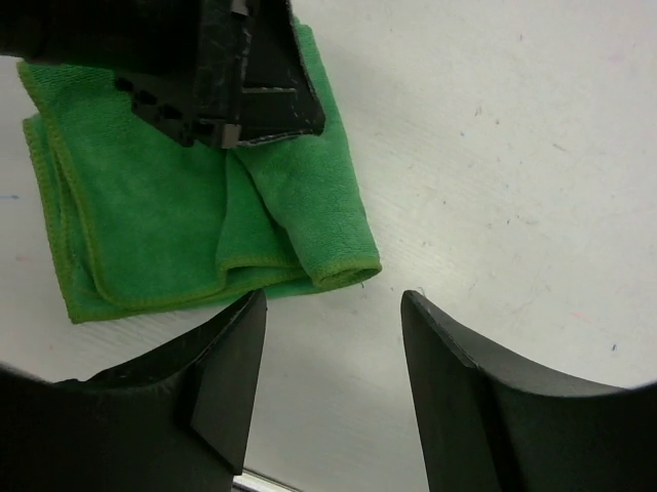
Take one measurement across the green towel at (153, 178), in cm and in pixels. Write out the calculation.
True size ≈ 16.6 cm
Edge pixels: (41, 194), (348, 153)
Apparent size = √((348 - 41)² + (194 - 153)²) = 310 px
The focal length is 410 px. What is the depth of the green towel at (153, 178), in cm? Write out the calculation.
Distance from the camera = focal length · true size / apparent size = 410 · 16.6 / 310 = 22.0 cm
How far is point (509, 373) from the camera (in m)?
0.07
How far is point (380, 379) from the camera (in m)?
0.25
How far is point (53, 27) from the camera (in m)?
0.11
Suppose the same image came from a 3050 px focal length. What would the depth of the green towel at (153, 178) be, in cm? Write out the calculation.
Distance from the camera = focal length · true size / apparent size = 3050 · 16.6 / 310 = 163.3 cm
